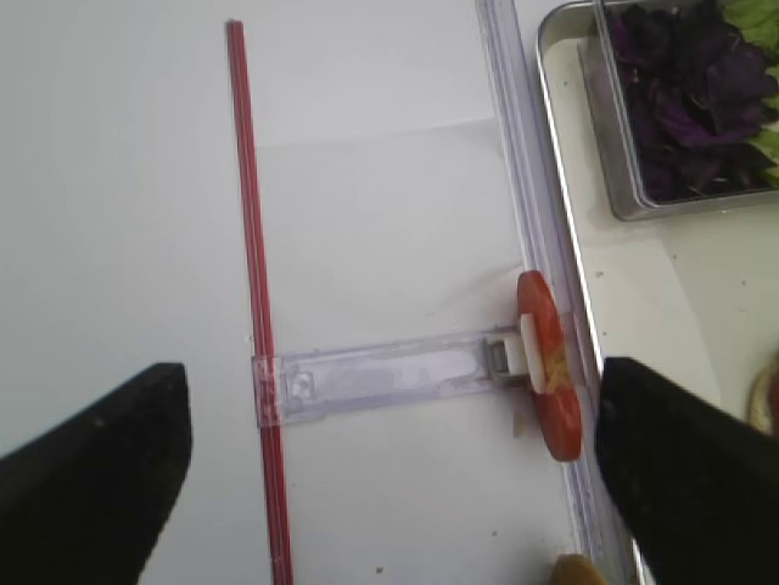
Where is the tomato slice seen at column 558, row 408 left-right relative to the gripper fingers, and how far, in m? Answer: Should be 0.081 m right.
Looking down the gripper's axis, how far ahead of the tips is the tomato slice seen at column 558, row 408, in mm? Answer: About 138 mm.
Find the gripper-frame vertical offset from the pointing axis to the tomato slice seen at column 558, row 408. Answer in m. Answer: You'd move 0.099 m down.
